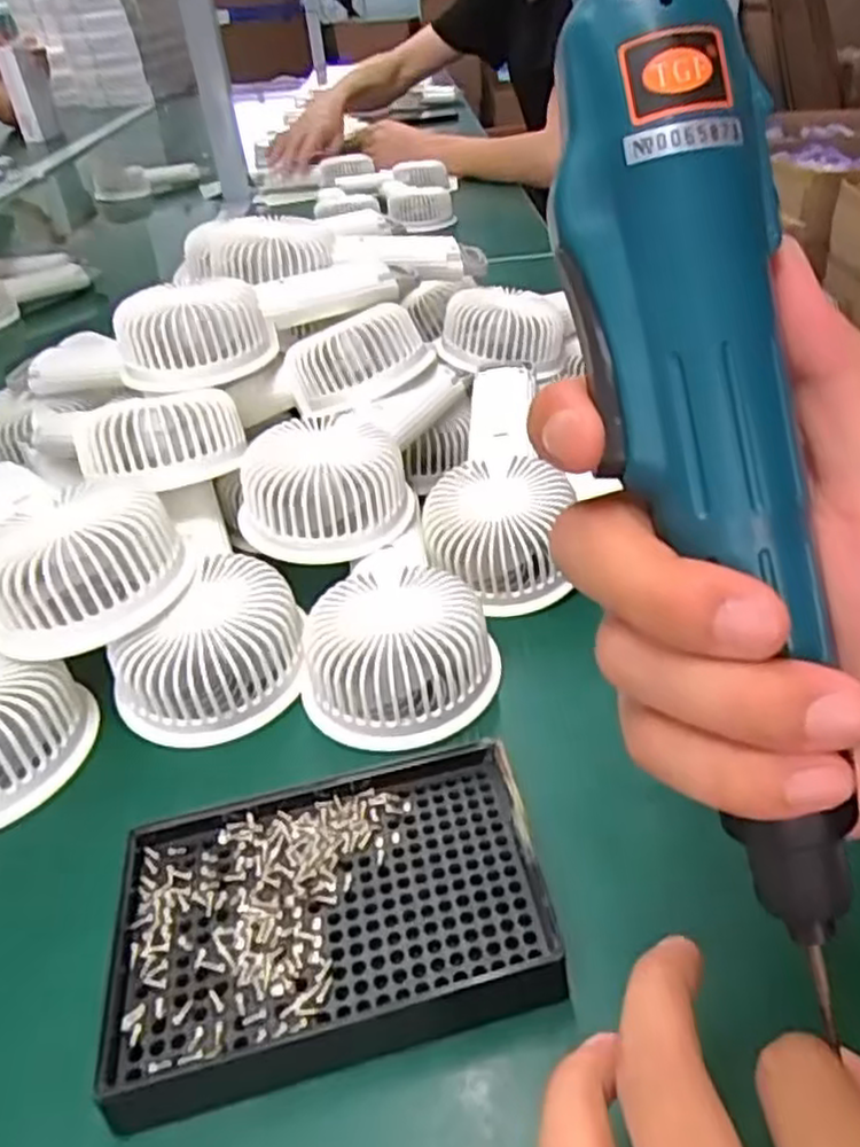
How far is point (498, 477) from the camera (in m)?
0.439
